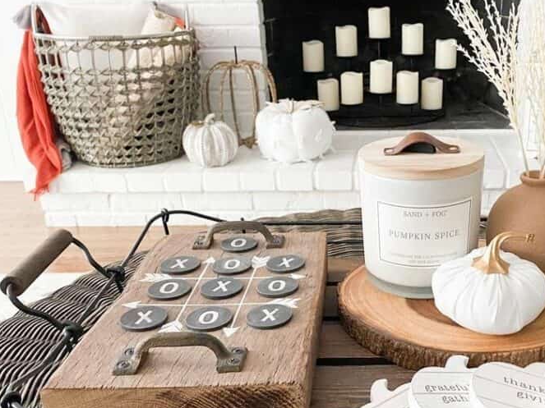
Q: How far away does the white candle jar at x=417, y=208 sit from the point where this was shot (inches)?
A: It's 33.9 in away.
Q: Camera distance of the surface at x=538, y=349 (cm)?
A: The surface at x=538, y=349 sits about 83.1 cm away.
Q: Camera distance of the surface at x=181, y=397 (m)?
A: It's roughly 0.736 m from the lens.
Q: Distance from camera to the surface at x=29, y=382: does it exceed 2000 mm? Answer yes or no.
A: no
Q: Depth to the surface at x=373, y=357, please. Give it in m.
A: Its depth is about 0.865 m.
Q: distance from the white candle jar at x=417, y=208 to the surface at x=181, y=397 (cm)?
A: Estimated: 27.4 cm.
